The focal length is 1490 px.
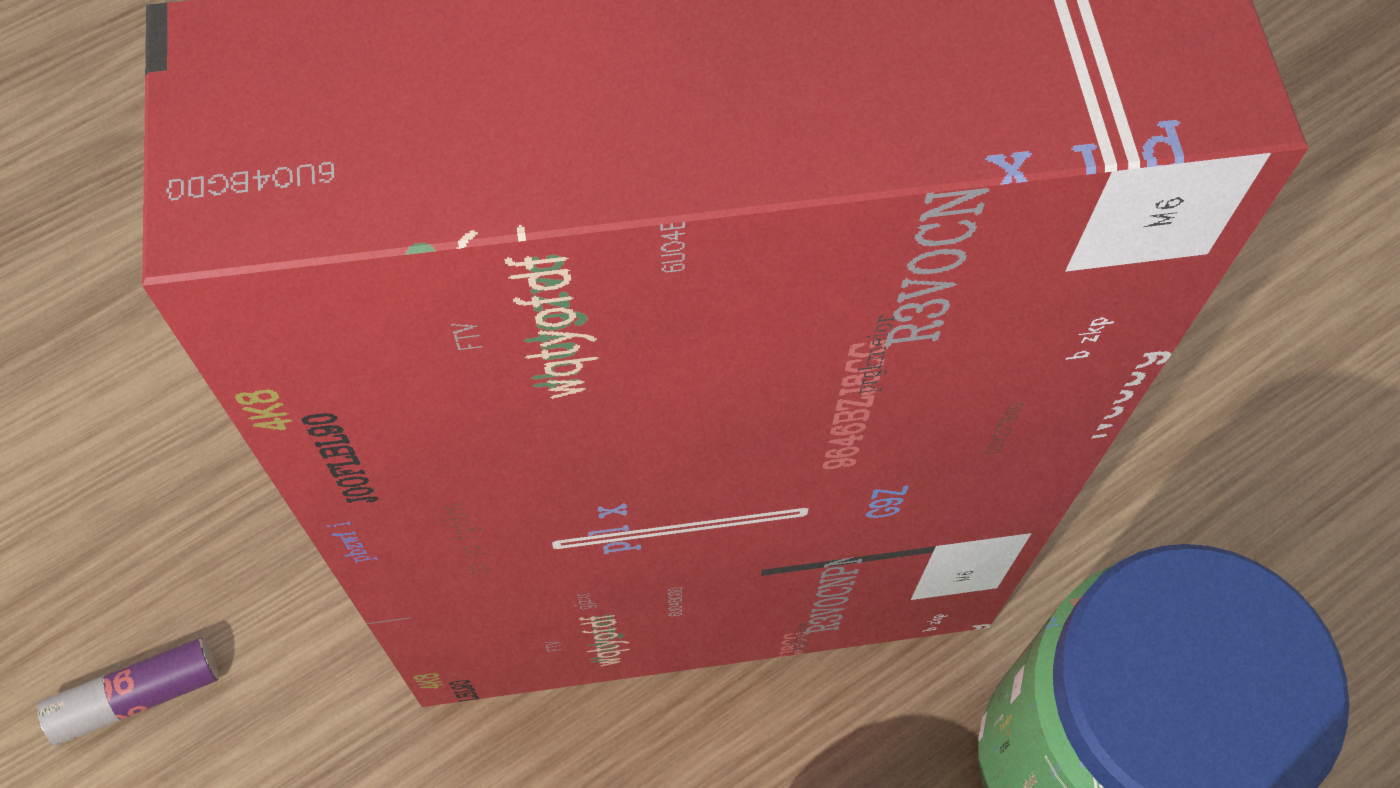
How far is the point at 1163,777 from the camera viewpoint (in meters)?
0.347

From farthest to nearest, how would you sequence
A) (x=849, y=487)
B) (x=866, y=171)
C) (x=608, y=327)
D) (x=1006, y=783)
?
1. (x=1006, y=783)
2. (x=849, y=487)
3. (x=608, y=327)
4. (x=866, y=171)

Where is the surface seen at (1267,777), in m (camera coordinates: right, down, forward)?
(0.132, 0.089, 0.347)

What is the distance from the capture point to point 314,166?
0.226 meters

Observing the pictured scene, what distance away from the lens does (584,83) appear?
233mm

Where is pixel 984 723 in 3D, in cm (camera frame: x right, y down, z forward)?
(8.5, 9.8, 44.3)

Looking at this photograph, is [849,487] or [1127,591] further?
[1127,591]

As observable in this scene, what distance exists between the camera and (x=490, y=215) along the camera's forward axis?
22.3cm

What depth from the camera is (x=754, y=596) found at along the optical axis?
0.402 m

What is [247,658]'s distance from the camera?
0.462 metres

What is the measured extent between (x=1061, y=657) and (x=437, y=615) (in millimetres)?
155

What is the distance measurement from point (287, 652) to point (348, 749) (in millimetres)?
37

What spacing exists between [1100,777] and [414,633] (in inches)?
6.90

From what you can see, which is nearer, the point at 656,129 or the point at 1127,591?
the point at 656,129

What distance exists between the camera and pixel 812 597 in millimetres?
411

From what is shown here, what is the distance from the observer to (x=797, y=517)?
350 mm

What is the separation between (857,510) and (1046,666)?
0.228ft

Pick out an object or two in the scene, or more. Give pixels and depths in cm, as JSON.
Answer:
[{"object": "jar", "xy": [1171, 683], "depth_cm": 35.6}]
